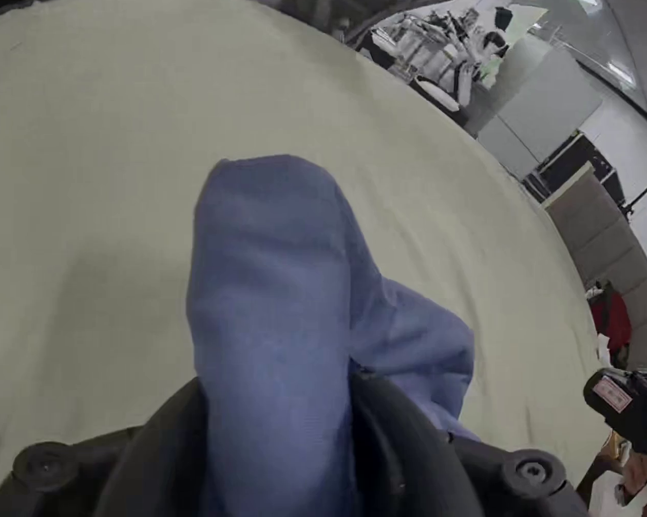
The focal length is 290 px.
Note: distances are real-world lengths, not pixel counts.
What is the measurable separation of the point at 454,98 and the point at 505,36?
912mm

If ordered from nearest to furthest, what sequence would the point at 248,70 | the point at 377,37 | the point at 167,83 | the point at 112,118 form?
the point at 112,118 < the point at 167,83 < the point at 248,70 < the point at 377,37

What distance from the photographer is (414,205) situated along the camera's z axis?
1.165 ft

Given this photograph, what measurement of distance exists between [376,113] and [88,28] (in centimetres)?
49.1

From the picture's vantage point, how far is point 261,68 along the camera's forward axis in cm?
35.7

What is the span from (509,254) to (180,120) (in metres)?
0.566

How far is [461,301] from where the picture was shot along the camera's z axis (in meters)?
0.301

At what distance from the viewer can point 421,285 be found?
278 millimetres

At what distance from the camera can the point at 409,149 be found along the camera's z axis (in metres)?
0.469

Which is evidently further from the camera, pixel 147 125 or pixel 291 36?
pixel 291 36

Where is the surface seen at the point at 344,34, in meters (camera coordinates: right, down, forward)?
(0.092, -0.759, 0.800)

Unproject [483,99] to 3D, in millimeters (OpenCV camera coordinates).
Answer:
(1994, -1849, 2868)

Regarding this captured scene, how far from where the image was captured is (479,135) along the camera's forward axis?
2.846 metres

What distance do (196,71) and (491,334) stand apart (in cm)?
46.7

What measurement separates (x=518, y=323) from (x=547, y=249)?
62.6 cm

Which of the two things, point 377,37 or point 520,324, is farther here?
point 377,37

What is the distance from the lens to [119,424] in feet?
0.335

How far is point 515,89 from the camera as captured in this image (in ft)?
7.849

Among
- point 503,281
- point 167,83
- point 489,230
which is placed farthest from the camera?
point 489,230

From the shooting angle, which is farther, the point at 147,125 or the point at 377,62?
the point at 377,62

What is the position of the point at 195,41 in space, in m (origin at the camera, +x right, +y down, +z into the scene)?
(-0.179, -0.314, 0.315)

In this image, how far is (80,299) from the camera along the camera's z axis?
4.59 inches

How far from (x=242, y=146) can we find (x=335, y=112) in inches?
8.16
